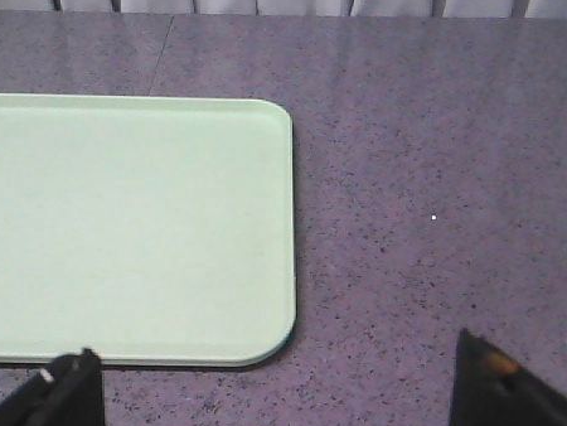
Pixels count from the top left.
The z-distance from the camera to the spot at pixel (408, 314) is 37.3 cm.
From the lens, the spot at pixel (551, 96) is about 56.8 cm away.
The direct distance between the spot at pixel (408, 314) and the spot at pixel (45, 77) works out to 40.1 cm.
Comparing the spot at pixel (45, 77) and the spot at pixel (334, 344), the smaller distance from the camera belongs to the spot at pixel (334, 344).
The spot at pixel (62, 342) and the spot at pixel (334, 344) sit about 15.4 cm from each other.
Of the two, the spot at pixel (194, 372) and the spot at pixel (382, 149), the farther is the spot at pixel (382, 149).
In camera coordinates, the spot at pixel (62, 342) has a depth of 34.6 cm.
